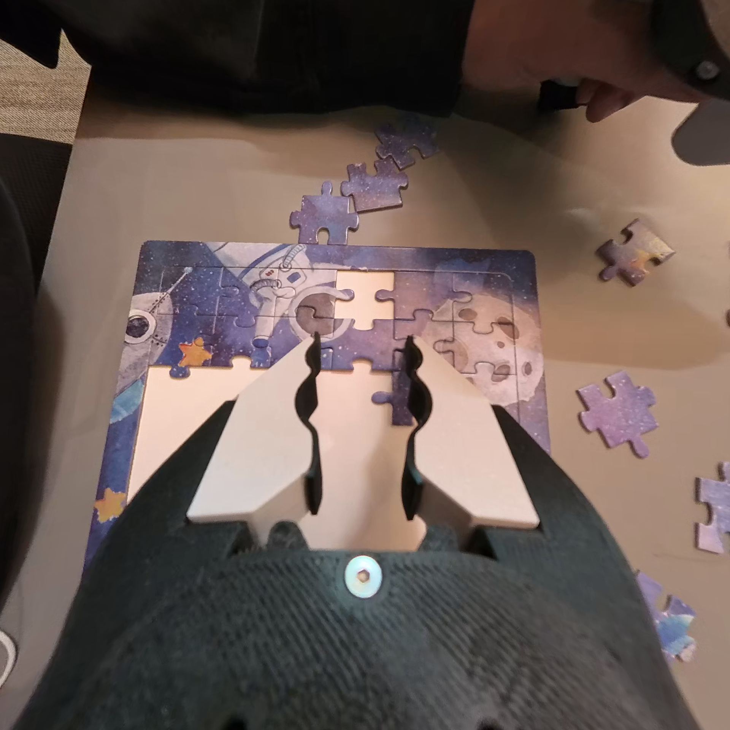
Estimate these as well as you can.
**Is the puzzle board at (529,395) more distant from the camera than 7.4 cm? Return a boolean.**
true

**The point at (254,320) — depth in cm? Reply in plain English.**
16.2 cm or so.

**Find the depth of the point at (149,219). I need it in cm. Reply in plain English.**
It's 17.3 cm away.

